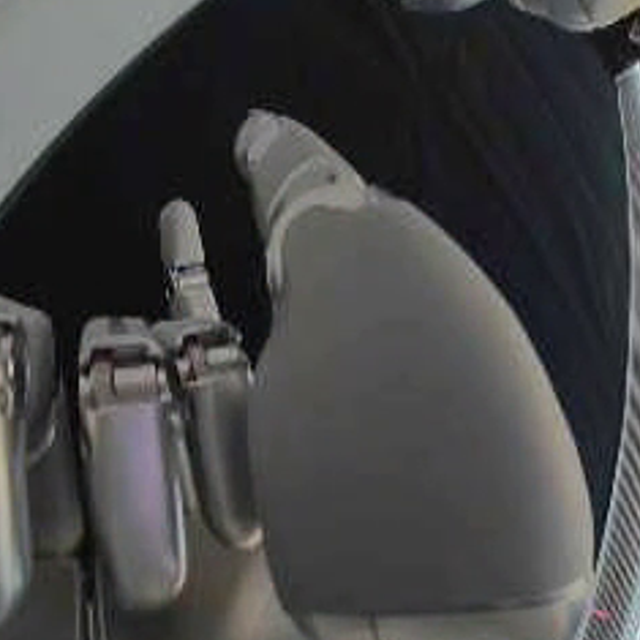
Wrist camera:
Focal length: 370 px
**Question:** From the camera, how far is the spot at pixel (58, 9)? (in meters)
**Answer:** 0.122

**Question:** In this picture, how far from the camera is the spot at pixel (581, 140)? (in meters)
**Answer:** 1.271

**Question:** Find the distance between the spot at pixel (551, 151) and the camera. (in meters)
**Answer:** 1.141

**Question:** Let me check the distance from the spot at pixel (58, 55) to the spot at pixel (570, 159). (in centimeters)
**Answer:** 158.9

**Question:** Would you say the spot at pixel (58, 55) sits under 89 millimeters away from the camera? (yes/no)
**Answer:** no

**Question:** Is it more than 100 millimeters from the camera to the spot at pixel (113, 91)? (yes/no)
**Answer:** yes

